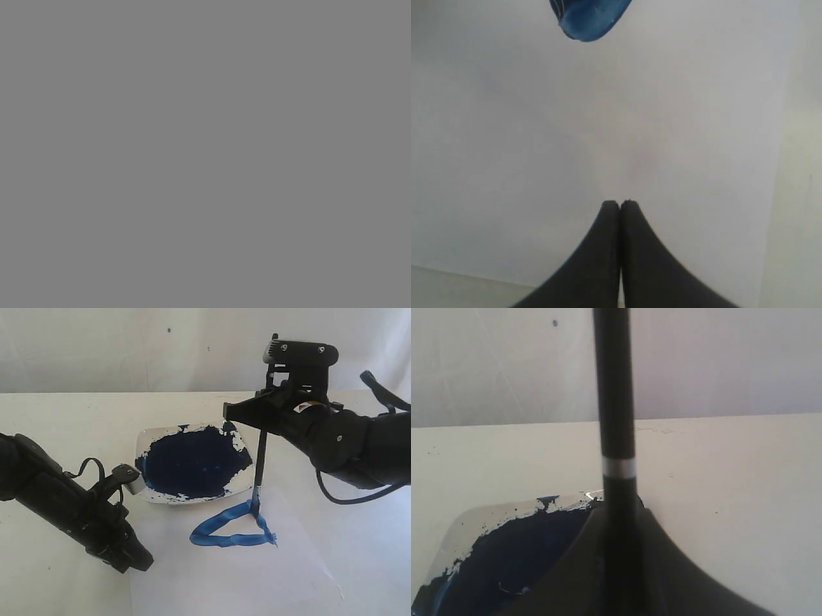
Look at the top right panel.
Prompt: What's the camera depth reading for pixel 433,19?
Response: around 11.7 cm

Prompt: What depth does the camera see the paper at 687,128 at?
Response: around 16.3 cm

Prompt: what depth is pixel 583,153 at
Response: around 13.9 cm

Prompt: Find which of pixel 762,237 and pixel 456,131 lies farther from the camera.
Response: pixel 762,237

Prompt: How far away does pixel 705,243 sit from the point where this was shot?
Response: around 16.0 cm

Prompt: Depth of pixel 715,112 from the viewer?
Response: around 17.1 cm

